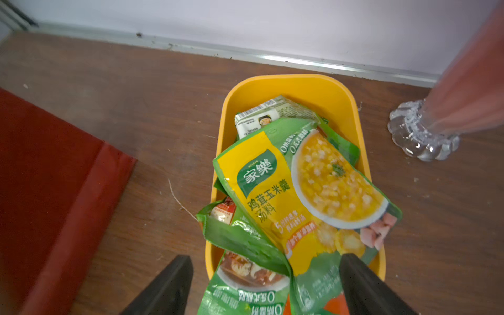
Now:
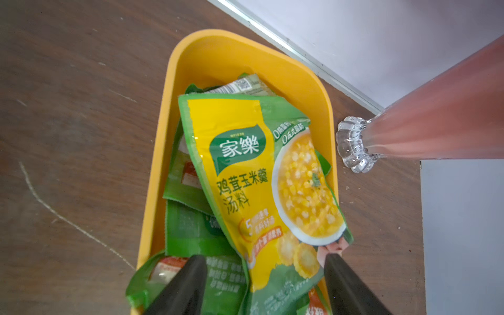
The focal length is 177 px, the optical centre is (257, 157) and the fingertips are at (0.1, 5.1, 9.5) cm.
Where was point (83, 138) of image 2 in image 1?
[191, 163]
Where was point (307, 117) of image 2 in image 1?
[313, 121]
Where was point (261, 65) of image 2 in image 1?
[286, 87]
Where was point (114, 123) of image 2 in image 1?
[205, 152]
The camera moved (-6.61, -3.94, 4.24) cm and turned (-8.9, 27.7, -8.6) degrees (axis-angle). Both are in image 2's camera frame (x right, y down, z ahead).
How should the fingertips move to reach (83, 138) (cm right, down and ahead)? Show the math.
In image 1: (191, 163)
Lens distortion: small, but non-square pixels can throw off triangulation
Estimated depth ≈ 15.7 cm
Right of the camera = (x - centre x) · depth / focal length = (83 - 257) · 15.7 / 177 = -15.4 cm
Down from the camera = (y - centre y) · depth / focal length = (138 - 157) · 15.7 / 177 = -1.7 cm
Offset = (right, down, depth) - fingertips = (-15.4, -1.7, 15.7) - (0.1, 5.1, 9.5) = (-15.5, -6.8, 6.2) cm
Between the fingers? no
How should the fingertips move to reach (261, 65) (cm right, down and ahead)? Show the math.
In image 1: (286, 87)
Lens distortion: small
With the camera's turn undone = (286, 87) rotated by (8.9, -27.7, 8.6) degrees = (211, 49)
Shift in x = 211 - 261 = -50 px
Pixels from centre = 211 - 257 = -46 px
Depth = (focal length · move right - pixels from centre · move ahead) / shift = (177 · (-6.61) - (-46) · 4.24) / (-50) = (-1169.97 - (-195.04)) / (-50) = -974.93 / (-50) = 19.5 cm
Right of the camera ≈ 0.5 cm
Down from the camera ≈ -9.5 cm
Offset = (right, down, depth) - fingertips = (0.5, -9.5, 19.5) - (0.1, 5.1, 9.5) = (0.4, -14.6, 10.0) cm
Between the fingers? no
